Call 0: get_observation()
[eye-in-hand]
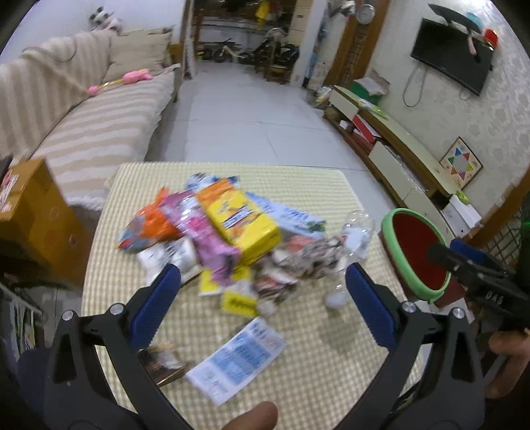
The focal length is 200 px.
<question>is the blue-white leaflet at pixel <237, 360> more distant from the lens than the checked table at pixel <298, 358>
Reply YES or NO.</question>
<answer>NO</answer>
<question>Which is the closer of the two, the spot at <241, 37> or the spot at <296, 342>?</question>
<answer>The spot at <296, 342></answer>
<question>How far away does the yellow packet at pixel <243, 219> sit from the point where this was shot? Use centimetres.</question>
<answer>23.9 centimetres</answer>
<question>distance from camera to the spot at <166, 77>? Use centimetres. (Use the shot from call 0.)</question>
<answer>104.9 centimetres</answer>
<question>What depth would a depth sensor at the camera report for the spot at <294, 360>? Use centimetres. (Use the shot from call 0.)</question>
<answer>20.2 centimetres</answer>
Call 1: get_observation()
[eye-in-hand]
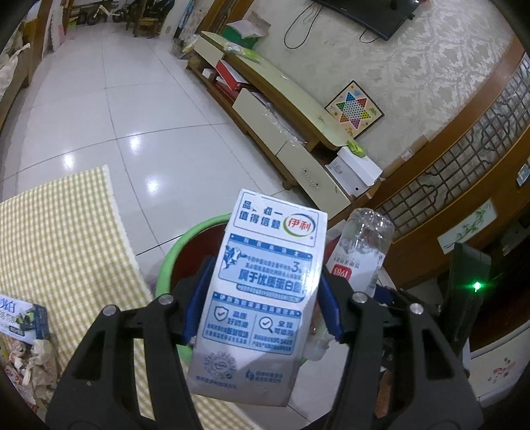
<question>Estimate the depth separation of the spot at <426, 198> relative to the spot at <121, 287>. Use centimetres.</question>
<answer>76.1 centimetres</answer>
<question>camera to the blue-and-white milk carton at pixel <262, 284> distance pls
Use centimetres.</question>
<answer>8.7 centimetres</answer>
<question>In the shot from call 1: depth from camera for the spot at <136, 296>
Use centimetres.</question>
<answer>18.7 centimetres</answer>
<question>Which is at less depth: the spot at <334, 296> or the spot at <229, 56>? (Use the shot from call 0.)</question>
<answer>The spot at <334, 296></answer>
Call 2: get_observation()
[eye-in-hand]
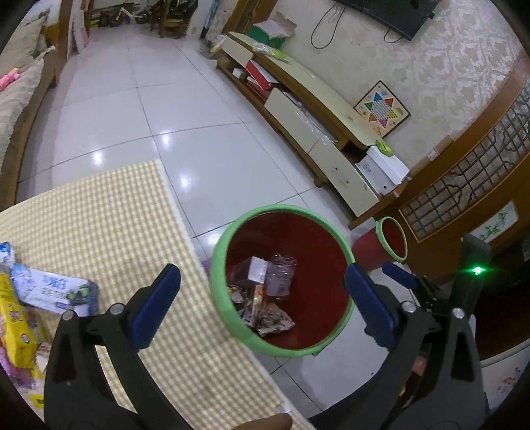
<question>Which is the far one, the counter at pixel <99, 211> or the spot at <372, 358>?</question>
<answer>The spot at <372, 358></answer>
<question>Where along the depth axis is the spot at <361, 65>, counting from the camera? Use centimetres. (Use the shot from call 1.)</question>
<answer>96.6 centimetres</answer>
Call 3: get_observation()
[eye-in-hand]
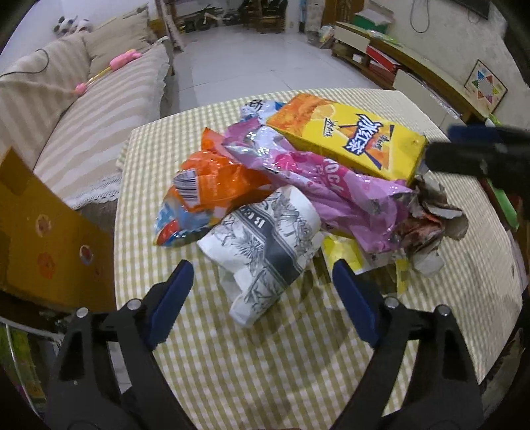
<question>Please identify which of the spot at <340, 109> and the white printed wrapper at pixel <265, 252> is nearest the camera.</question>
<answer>The white printed wrapper at pixel <265, 252></answer>
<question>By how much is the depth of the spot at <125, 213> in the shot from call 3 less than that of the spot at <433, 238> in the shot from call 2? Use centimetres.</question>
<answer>80.2 centimetres</answer>
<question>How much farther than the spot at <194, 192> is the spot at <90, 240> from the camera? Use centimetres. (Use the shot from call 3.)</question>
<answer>5.1 centimetres</answer>
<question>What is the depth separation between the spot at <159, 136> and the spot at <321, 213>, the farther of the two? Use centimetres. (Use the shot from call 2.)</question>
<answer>18.0 centimetres</answer>
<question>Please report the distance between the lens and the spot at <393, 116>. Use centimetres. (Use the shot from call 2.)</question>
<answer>100.8 centimetres</answer>
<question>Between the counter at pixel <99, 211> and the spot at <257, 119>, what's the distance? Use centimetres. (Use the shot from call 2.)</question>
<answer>128.3 centimetres</answer>
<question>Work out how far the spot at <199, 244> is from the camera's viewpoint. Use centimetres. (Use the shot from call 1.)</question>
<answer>27.3 centimetres</answer>
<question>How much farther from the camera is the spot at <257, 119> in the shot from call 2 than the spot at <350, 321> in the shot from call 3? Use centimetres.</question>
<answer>120.1 centimetres</answer>
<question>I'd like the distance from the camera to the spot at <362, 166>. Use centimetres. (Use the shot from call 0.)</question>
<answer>150.4 centimetres</answer>
